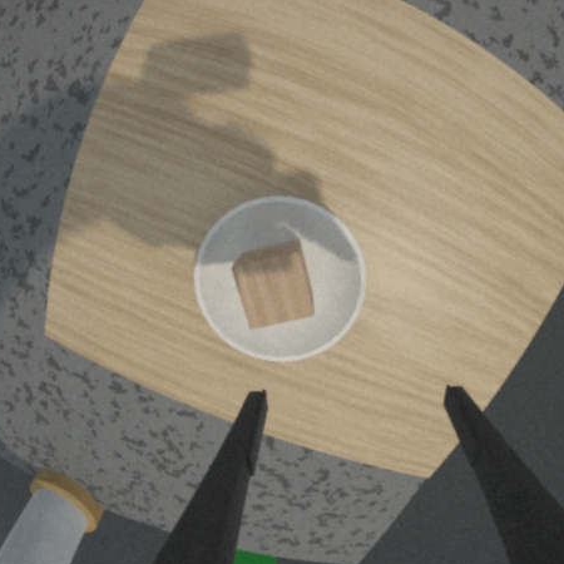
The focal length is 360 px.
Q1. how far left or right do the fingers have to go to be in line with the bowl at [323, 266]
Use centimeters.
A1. Looks like 1.1 centimetres to the left.

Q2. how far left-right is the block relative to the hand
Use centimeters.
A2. My estimate is 3.7 centimetres to the left.

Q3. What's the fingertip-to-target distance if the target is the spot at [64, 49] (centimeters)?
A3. Around 27.9 centimetres, I'd say.

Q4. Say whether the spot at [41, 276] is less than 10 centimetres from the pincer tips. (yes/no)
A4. no

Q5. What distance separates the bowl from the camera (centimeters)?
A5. Close to 21.3 centimetres.

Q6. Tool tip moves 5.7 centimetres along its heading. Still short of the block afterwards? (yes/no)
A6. yes

